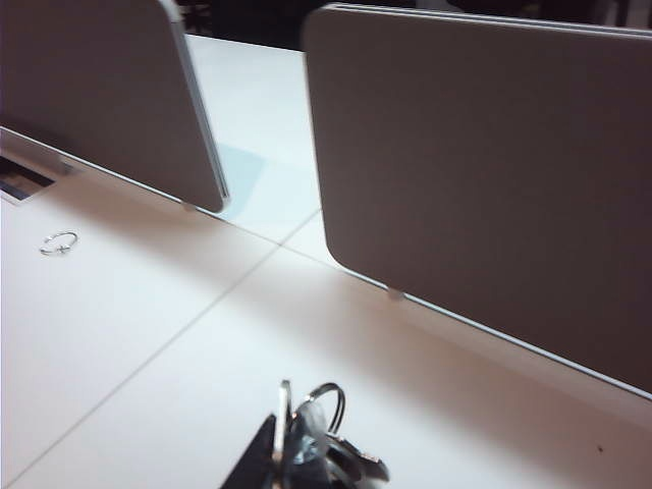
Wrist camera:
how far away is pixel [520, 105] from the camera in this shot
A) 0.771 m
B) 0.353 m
B)

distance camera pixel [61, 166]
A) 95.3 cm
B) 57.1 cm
A)

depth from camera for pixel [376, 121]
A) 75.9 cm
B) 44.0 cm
B)

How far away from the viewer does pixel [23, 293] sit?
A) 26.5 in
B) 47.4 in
A)

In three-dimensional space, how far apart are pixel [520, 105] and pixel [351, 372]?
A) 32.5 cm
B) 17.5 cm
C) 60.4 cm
A)

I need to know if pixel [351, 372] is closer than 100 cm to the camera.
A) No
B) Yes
B)

